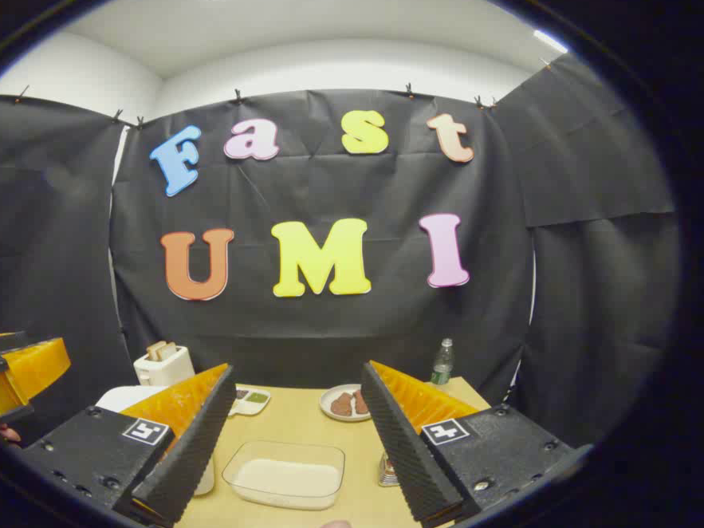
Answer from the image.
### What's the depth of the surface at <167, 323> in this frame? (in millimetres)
803 millimetres

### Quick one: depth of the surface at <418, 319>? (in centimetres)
92.2 centimetres

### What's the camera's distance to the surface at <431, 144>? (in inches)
37.7 inches

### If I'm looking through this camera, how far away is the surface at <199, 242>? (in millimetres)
852 millimetres

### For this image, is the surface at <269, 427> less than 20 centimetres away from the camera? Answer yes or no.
no

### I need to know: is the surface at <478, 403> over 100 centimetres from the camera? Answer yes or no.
no

